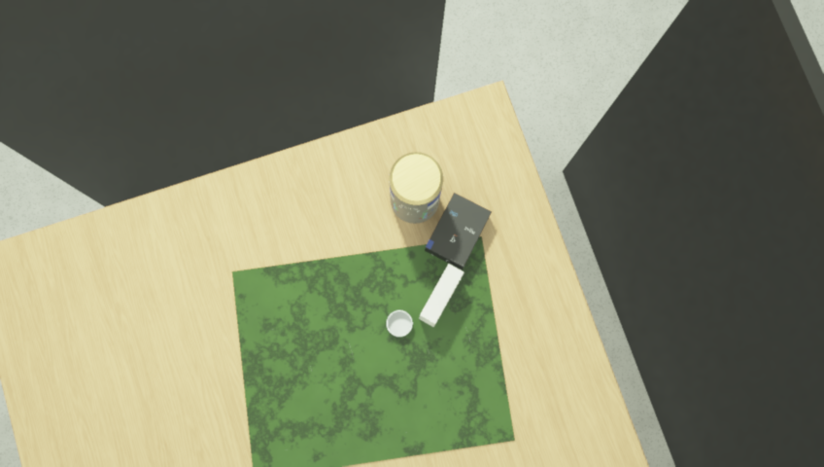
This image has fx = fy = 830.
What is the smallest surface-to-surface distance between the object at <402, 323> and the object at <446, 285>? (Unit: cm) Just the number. 1.0
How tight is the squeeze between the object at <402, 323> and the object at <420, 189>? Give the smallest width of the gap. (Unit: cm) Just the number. 11.9
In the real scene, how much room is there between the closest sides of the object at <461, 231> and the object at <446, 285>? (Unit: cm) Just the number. 0.9
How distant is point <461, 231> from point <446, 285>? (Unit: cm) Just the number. 8.0
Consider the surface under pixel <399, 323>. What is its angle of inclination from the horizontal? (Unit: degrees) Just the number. 0
